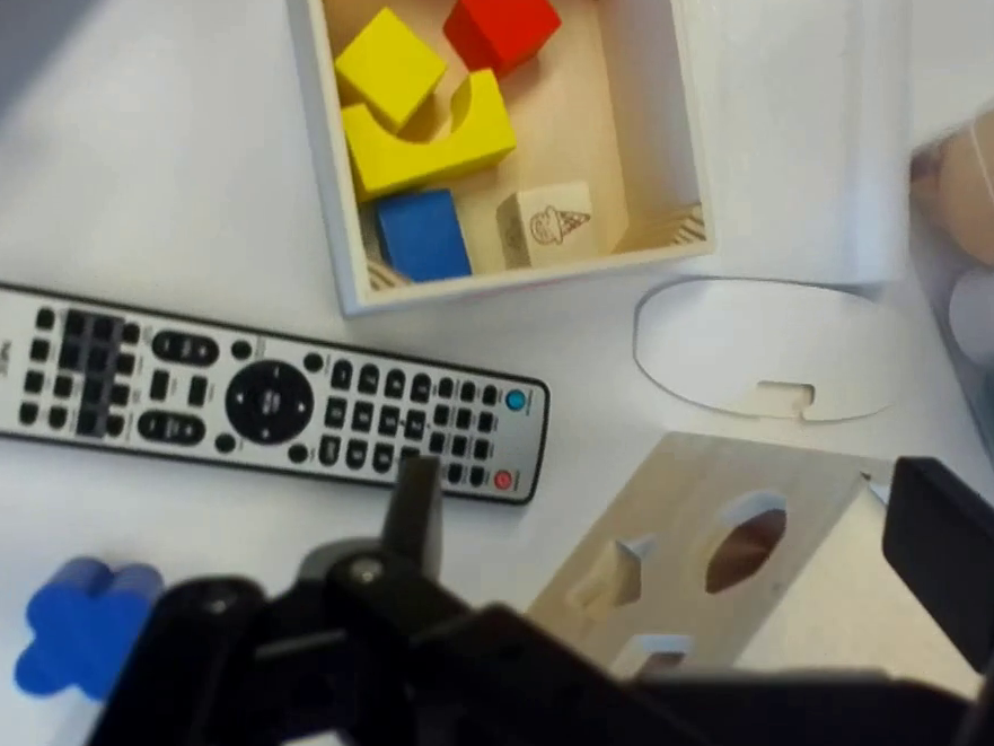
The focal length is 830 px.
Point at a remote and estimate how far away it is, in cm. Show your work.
Position in the image: (251, 382)
Opposite edges: (235, 466), (258, 329)
Size in the image = sqrt((258 - 235)^2 + (466 - 329)^2) = 139 px
Actual size: about 4.9 cm
Distance = focal length * actual size / size in the image = 830 * 4.9 / 139 = 29.3 cm
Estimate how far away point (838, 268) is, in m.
0.38
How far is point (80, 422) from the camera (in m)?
0.28
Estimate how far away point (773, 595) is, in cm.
23.6
